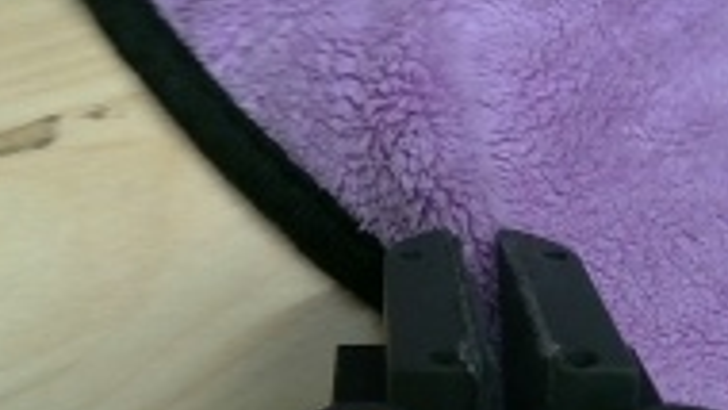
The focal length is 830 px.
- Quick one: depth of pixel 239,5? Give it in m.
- 0.128 m
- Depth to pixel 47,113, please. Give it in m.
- 0.130 m
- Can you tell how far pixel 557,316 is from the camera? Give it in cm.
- 8.3 cm
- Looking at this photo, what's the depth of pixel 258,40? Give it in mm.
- 124 mm
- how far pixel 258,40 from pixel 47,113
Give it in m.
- 0.035 m
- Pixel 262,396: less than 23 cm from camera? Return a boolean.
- True
